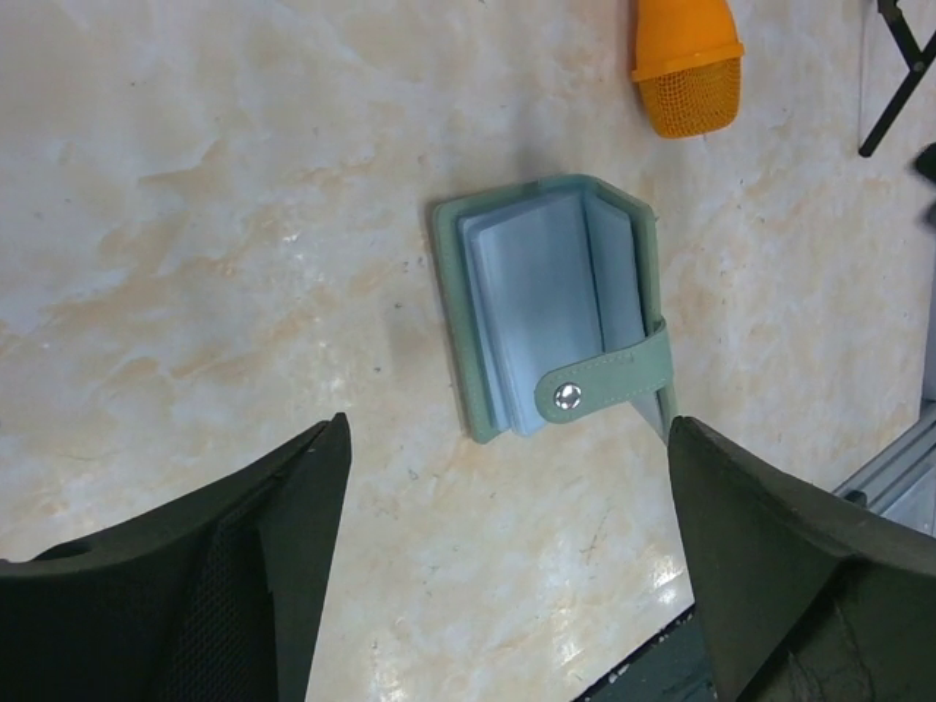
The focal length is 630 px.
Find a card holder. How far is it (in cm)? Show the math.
Position in the image: (546, 242)
Endpoints: (449, 326), (658, 300)
Size in pixels = √((658 − 449)² + (326 − 300)²) = 211 px
Real size ≈ 8.5 cm
Depth = focal length × real size ÷ size in pixels = 630 × 8.5 ÷ 211 = 25.4 cm
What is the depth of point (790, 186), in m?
0.414
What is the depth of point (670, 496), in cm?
38.8
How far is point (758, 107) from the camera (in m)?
0.376
